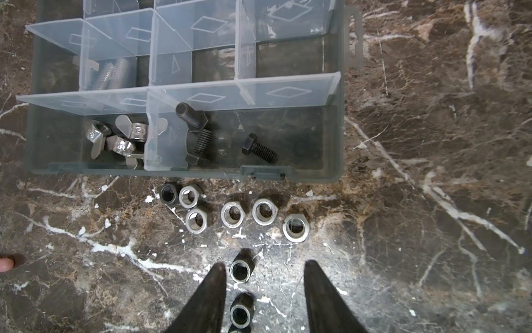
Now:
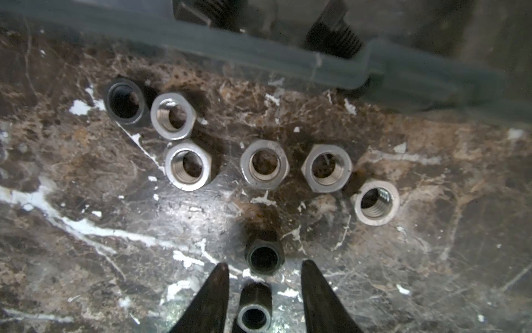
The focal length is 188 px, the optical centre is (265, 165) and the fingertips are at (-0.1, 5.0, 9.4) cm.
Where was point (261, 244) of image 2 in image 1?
[237, 262]
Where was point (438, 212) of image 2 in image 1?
[346, 229]
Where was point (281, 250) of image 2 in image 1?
[252, 266]
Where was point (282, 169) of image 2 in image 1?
[241, 216]
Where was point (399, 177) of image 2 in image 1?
[314, 210]
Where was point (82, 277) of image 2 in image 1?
[145, 297]
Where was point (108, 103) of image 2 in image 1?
[161, 195]
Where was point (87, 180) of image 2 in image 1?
[150, 236]
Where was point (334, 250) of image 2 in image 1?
[286, 264]
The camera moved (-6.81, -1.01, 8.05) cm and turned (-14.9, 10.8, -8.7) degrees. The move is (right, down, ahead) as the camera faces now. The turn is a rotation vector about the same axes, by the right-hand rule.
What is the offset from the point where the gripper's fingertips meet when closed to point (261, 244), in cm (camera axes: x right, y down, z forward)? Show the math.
Match in image 1: (237, 262)
Lens distortion: small
With the camera's turn undone = (237, 262) rotated by (14.9, -10.8, 8.7) degrees = (193, 202)
Shift in x = 193 - 261 = -68 px
Pixels from centre = 193 - 265 = -72 px
Depth = (focal length * move right - pixels from centre * move ahead) / shift = (188 * (-6.81) - (-72) * 8.05) / (-68) = (-1280.28 - (-579.6)) / (-68) = -700.68 / (-68) = 10.3 cm
Right of the camera ~ -0.2 cm
Down from the camera ~ 4.1 cm
From the fingertips = (right, down, depth) - fingertips = (-0.2, 4.1, 10.3) - (-0.1, 5.0, 9.4) = (-0.1, -0.9, 0.9) cm
If I closed now, would that point be between the fingertips? maybe
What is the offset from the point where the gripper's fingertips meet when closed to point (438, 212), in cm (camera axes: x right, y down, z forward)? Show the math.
Match in image 1: (346, 229)
Lens distortion: small
With the camera's turn undone = (346, 229) rotated by (14.9, -10.8, 8.7) degrees = (298, 183)
Shift in x = 298 - 438 = -140 px
Pixels from centre = 298 - 265 = 33 px
Depth = (focal length * move right - pixels from centre * move ahead) / shift = (188 * (-6.81) - 33 * 8.05) / (-140) = (-1280.28 - 265.65) / (-140) = -1545.93 / (-140) = 11.0 cm
Right of the camera ~ 10.2 cm
Down from the camera ~ 2.6 cm
From the fingertips = (right, down, depth) - fingertips = (10.2, 2.6, 11.0) - (-0.1, 5.0, 9.4) = (10.3, -2.4, 1.6) cm
If I closed now, would that point be between the fingertips? no
